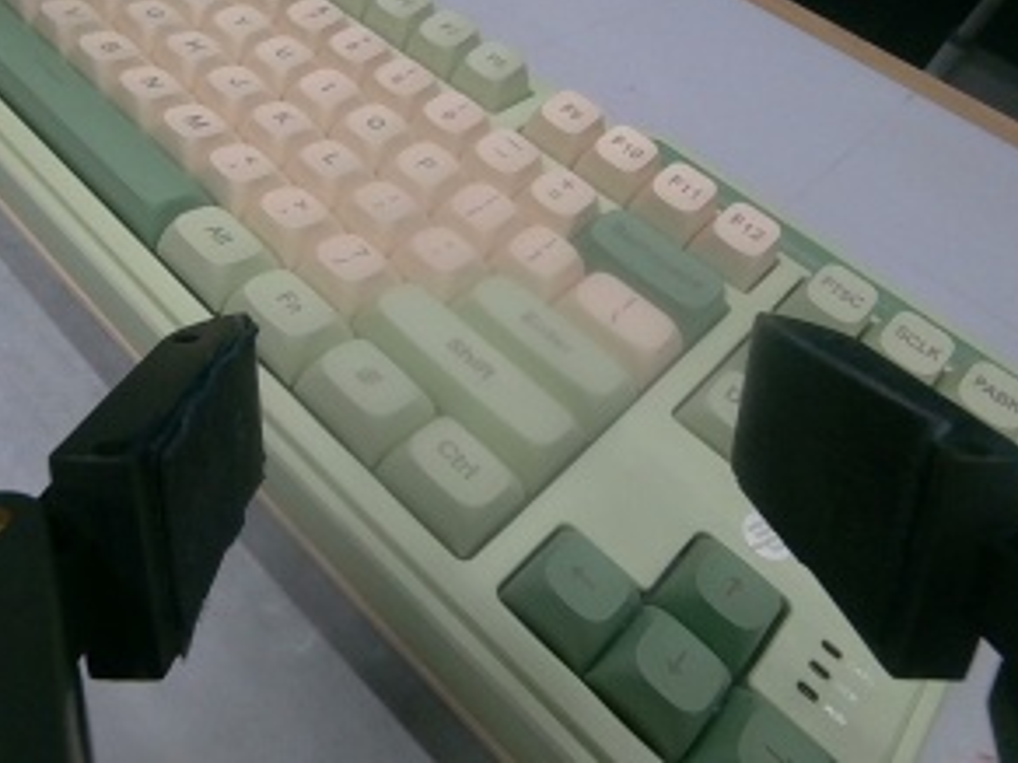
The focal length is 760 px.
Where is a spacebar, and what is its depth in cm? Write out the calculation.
Location: (89, 131)
Edges: (27, 125), (79, 74)
Size in pixels = sqrt((79 - 27)^2 + (125 - 74)^2) = 73 px
Actual size: about 1.8 cm
Distance from the camera = focal length * actual size / size in pixels = 760 * 1.8 / 73 = 18.7 cm
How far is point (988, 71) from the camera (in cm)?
135.1
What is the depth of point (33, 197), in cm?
17.1
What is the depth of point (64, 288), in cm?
17.8
